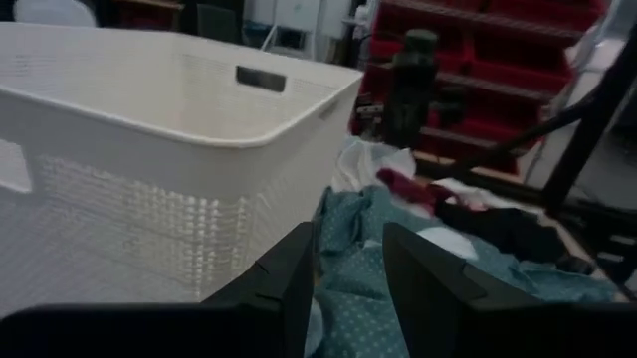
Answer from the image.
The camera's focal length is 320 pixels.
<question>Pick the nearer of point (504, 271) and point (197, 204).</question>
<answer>Point (197, 204).</answer>
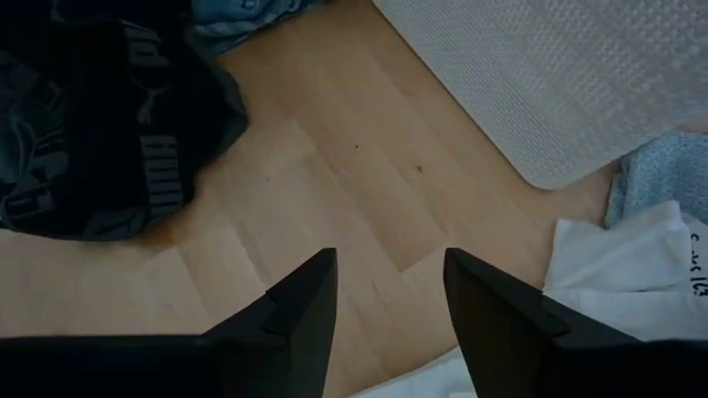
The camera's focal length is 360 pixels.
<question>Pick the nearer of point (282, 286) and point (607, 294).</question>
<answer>Point (282, 286).</answer>
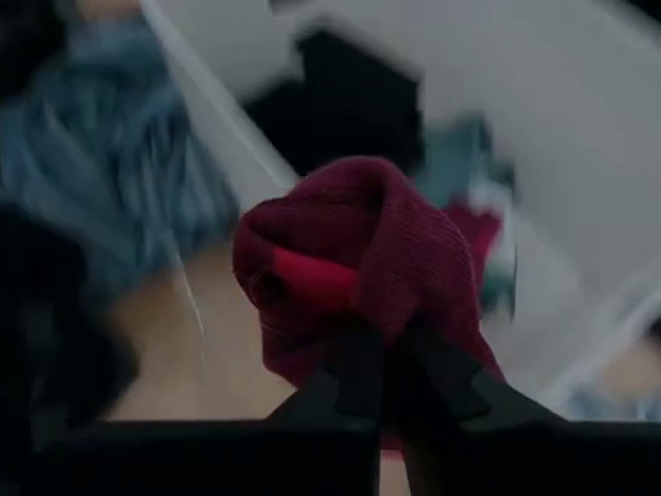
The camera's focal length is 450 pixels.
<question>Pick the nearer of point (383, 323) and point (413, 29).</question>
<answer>Point (383, 323).</answer>
